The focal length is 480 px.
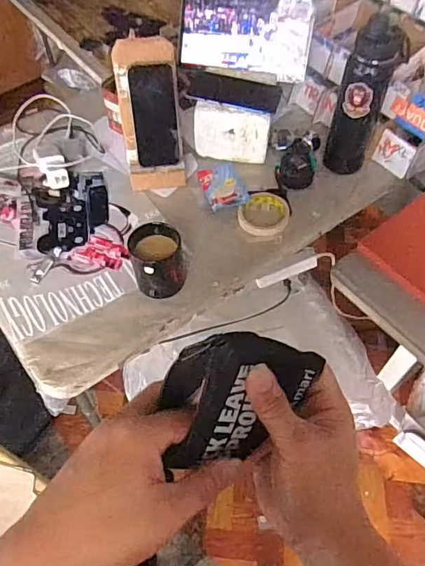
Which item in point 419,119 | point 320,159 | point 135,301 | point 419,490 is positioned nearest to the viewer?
point 135,301

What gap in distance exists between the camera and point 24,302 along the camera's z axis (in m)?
0.80

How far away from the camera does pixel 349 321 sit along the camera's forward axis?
42.56 inches

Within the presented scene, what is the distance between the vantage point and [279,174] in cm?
94.7

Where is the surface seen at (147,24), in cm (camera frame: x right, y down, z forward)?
(-17.5, -69.5, 131.6)

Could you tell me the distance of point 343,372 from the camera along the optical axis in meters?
0.99

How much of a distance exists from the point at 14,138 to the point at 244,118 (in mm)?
491

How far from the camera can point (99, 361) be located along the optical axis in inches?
29.38

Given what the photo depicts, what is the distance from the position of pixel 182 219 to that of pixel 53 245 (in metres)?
0.24

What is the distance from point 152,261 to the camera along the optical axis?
74.5 cm

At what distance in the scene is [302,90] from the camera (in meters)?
1.07

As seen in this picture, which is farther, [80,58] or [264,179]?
[80,58]

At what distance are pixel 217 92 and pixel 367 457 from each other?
1096 mm

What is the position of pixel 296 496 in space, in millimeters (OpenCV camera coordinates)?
(53, 135, 293)

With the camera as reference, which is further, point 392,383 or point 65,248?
point 392,383

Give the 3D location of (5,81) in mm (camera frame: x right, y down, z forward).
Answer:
(-977, -947, 2296)

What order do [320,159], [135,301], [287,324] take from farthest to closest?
1. [287,324]
2. [320,159]
3. [135,301]

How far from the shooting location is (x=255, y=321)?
119.7cm

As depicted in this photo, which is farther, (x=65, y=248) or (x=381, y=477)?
(x=381, y=477)

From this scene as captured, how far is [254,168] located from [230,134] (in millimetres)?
89

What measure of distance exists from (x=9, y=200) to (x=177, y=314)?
0.43 metres

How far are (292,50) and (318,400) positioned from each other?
85.1 cm

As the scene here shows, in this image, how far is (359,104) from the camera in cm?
85.0
